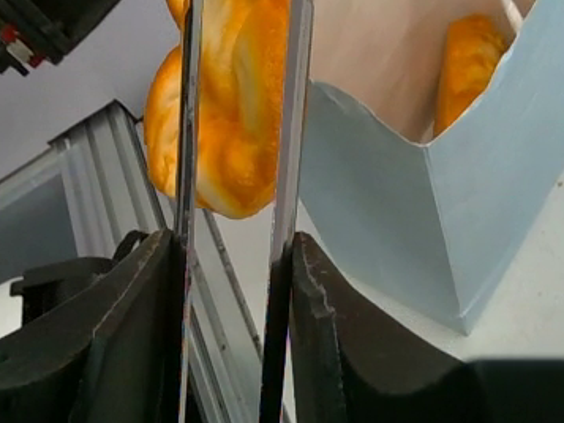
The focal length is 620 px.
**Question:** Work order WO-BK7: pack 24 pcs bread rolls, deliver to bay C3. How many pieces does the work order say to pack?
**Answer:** 24 pcs

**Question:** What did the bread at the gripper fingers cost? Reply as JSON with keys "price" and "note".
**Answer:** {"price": null, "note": "can't tell the price from the photo"}

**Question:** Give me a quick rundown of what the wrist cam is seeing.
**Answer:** A gripper with two long, flat metal fingers is at a golden-brown piece of bread. A pale blue-grey open bag or box with another golden piece inside stands on a light surface. There's ribbed metal hardware on the left and dark parts of the gripper at the bottom.

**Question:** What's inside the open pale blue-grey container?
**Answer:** A golden-brown piece that looks like bread is inside it.

**Question:** Distance between the point at <236, 29> and the spot at pixel <68, 117> please
Measure in mm. Number only.
**Answer:** 586

